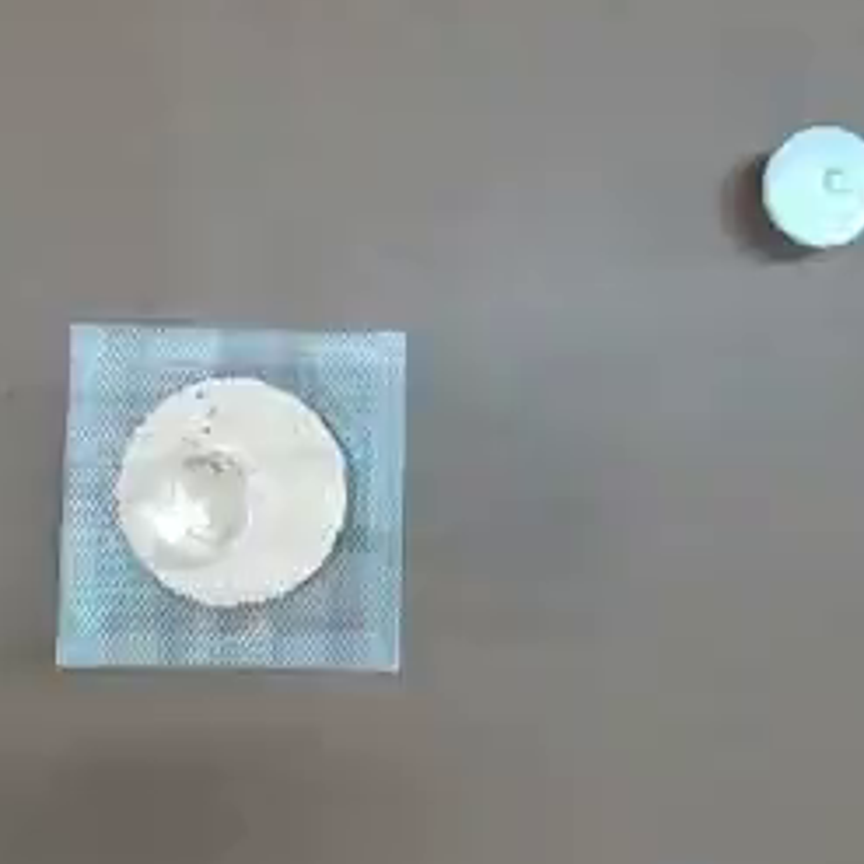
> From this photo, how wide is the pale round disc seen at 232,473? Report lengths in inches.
3.2
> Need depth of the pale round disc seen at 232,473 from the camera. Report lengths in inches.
19.3
